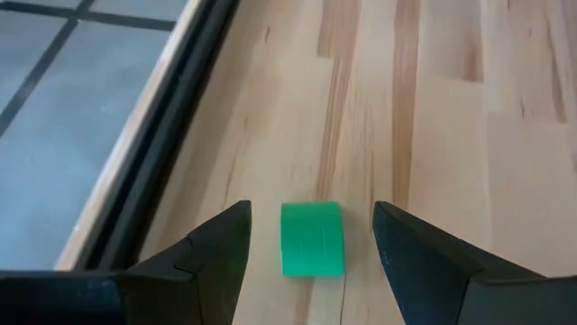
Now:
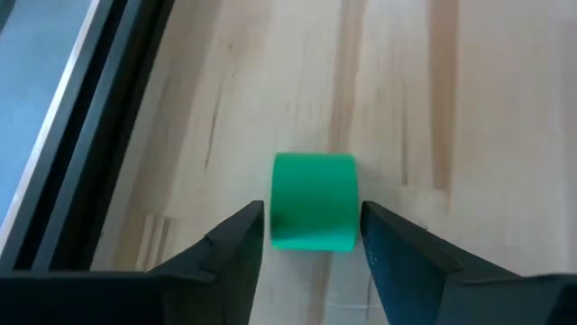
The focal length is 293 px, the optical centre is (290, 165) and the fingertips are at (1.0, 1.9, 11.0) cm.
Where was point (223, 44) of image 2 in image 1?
[240, 119]
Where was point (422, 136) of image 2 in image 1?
[386, 194]
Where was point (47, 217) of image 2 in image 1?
[106, 242]
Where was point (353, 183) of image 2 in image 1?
[340, 224]
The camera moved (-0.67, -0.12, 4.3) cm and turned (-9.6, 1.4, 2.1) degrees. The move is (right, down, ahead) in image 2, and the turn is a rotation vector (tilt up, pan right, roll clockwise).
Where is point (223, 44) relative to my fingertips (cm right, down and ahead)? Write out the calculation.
In image 1: (240, 119)
Lens distortion: small
Without the rotation = (240, 119) rotated by (9.6, -1.4, -2.1) degrees = (228, 69)
Disparity in y = 69 − 44 = 25 px
Pixels from centre = 69 − 165 = -96 px
Depth = (focal length × move down − pixels from centre × move ahead) ÷ disparity = (293 × (-0.12) − (-96) × 4.3) ÷ 25 = (-35.16 − (-412.8)) ÷ 25 = 377.64 ÷ 25 = 15.1 cm
Right of the camera = (x − centre x) × depth ÷ focal length = (223 − 290) × 15.1 ÷ 293 = -3.5 cm
Down from the camera = (y − centre y) × depth ÷ focal length = (44 − 165) × 15.1 ÷ 293 = -6.2 cm
From the fingertips = (right, down, depth) − fingertips = (-3.5, -6.2, 15.1) − (1.0, 1.9, 11.0) = (-4.5, -8.1, 4.1) cm
Between the fingers? no
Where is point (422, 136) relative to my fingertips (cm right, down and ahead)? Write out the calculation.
In image 1: (386, 194)
Lens distortion: small
Without the rotation = (386, 194) rotated by (9.6, -1.4, -2.1) degrees = (378, 141)
Disparity in x = 378 − 422 = -44 px
Pixels from centre = 378 − 290 = 88 px
Depth = (focal length × move right − pixels from centre × move ahead) ÷ disparity = (293 × (-0.67) − 88 × 4.3) ÷ (-44) = (-196.31 − 378.4) ÷ (-44) = -574.71 ÷ (-44) = 13.1 cm
Right of the camera = (x − centre x) × depth ÷ focal length = (422 − 290) × 13.1 ÷ 293 = 5.9 cm
Down from the camera = (y − centre y) × depth ÷ focal length = (136 − 165) × 13.1 ÷ 293 = -1.3 cm
From the fingertips = (right, down, depth) − fingertips = (5.9, -1.3, 13.1) − (1.0, 1.9, 11.0) = (4.9, -3.2, 2.1) cm
Between the fingers? no
